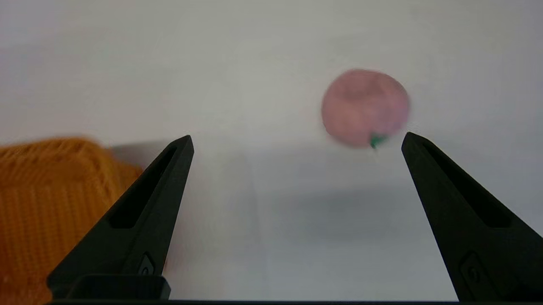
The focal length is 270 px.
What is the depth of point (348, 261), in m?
0.266
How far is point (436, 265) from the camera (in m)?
0.253
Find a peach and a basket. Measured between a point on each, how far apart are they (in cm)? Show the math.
Peach: at (365, 108), depth ≈ 21.0 cm
Basket: at (51, 191), depth ≈ 31.2 cm
Gap across the image ≈ 33.5 cm
Depth gap = 31.2 - 21.0 = 10.2 cm
Total distance = √(gap across the image² + depth gap²) = √(33.5² + 10.2²) = 35.0 cm
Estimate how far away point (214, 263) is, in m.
0.290
